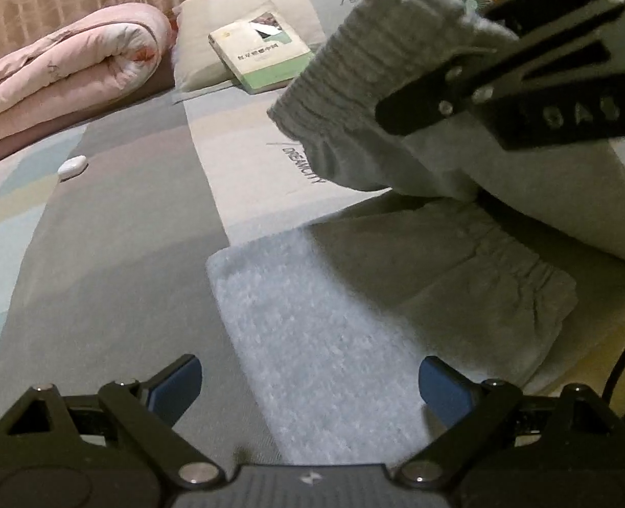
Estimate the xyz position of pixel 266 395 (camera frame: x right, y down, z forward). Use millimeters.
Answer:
(-25, 77, 197)

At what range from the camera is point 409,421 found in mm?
172

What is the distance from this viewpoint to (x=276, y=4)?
76.3 cm

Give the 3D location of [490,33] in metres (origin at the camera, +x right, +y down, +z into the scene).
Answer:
(0.059, -0.075, 0.102)

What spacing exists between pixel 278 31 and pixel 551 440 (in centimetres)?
87.4

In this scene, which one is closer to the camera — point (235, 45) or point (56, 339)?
point (56, 339)

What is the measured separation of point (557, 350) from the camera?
7.45 inches

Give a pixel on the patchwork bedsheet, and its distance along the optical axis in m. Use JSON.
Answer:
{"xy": [100, 242], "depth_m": 0.343}

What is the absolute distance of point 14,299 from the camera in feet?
0.951

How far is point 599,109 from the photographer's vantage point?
0.061 m

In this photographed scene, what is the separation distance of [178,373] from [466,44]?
147 millimetres

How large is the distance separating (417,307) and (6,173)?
0.876 m

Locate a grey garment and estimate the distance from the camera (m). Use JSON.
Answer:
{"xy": [329, 333], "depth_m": 0.220}

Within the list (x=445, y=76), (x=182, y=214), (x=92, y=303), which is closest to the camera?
(x=445, y=76)

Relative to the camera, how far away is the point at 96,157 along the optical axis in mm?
552

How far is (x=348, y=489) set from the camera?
52 millimetres

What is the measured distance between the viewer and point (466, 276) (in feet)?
0.742

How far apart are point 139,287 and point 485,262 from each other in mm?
257

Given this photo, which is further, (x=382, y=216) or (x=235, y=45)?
(x=235, y=45)
